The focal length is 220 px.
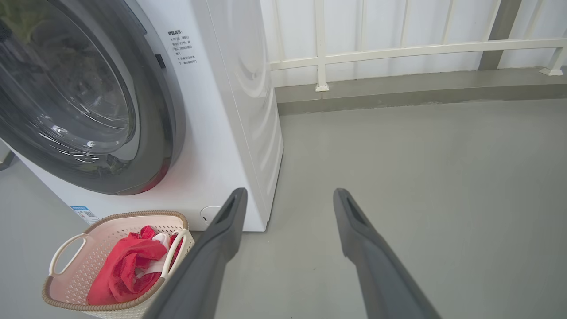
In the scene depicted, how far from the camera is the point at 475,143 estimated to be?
2.322ft

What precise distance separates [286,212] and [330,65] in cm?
86.1

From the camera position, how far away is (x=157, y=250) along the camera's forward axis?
0.443 m

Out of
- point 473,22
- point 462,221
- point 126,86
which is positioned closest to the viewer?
point 126,86

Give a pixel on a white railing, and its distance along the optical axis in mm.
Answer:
(400,51), 977 mm

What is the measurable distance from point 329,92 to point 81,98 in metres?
0.946

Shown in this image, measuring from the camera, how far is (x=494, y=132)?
0.735 metres

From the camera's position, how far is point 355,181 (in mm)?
654

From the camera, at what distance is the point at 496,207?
50.0cm

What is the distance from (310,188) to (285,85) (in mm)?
689

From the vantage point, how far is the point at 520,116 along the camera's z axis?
783mm

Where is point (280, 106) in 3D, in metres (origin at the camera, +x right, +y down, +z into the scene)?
(-0.008, -0.258, 1.059)

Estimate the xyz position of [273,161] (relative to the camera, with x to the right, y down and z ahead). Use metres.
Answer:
(-0.027, 0.006, 0.651)

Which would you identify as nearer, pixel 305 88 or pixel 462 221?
pixel 462 221

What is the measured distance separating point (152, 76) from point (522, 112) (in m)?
1.244

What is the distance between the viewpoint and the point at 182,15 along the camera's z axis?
277mm

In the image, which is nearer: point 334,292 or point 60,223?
point 334,292

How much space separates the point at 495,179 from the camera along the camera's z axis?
570 millimetres
